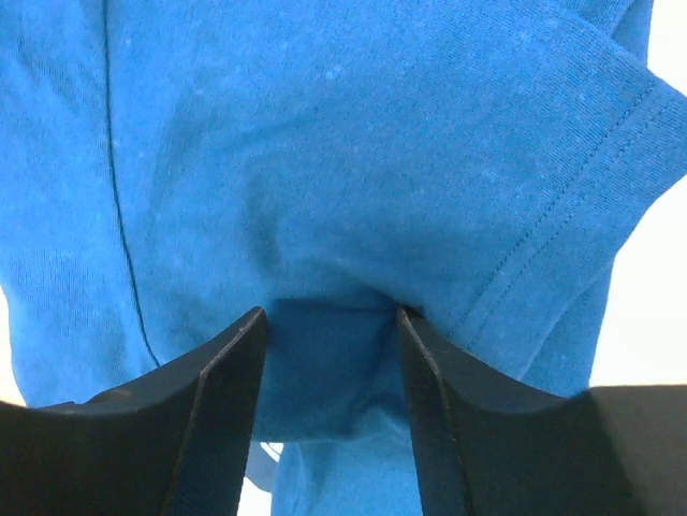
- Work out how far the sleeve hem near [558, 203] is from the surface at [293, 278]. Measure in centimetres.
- roughly 8.6 centimeters
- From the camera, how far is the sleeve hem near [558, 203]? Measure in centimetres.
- roughly 12.1 centimeters
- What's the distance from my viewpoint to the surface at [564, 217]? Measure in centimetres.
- roughly 12.1 centimeters
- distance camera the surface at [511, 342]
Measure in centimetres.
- roughly 13.2 centimeters
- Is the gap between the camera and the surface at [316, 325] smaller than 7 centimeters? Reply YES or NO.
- NO
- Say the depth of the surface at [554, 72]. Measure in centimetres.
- roughly 11.7 centimeters
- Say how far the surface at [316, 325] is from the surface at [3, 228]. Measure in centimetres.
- roughly 13.0 centimeters
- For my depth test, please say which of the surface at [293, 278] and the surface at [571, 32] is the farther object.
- the surface at [293, 278]
